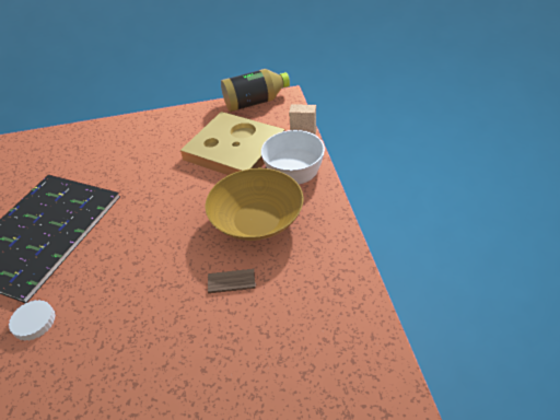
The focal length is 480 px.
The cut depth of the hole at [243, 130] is 0.5 inches.
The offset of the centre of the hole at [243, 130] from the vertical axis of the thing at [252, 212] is 8.5 inches.
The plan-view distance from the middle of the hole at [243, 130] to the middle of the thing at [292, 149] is 5.1 inches.
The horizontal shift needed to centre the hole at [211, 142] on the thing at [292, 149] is 6.4 inches.
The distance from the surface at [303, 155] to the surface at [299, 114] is 3.1 inches.
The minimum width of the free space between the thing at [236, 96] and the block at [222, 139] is 0.8 inches.
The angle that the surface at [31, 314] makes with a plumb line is 90 deg.
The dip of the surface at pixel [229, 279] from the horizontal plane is 0 deg.
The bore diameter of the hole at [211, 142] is 1.1 inches.
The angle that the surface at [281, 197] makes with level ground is 41 deg.
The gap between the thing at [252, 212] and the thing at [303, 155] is 0.3 inches.
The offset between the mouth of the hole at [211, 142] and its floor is 0.5 inches.
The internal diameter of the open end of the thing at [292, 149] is 4.2 inches.
